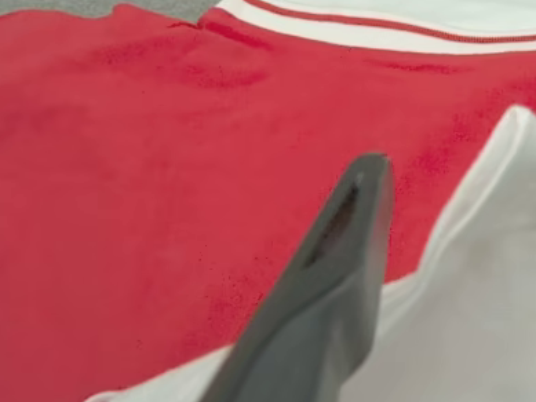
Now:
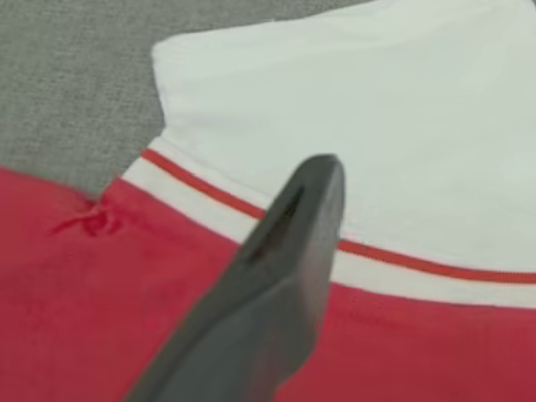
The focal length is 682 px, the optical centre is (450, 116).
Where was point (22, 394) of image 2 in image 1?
[55, 387]
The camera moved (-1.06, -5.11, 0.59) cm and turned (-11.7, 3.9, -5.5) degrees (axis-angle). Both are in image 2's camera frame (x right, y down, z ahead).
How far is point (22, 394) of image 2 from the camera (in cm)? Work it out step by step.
In image 1: (55, 387)
Lens distortion: too large to triangulate
Depth ≈ 18.4 cm
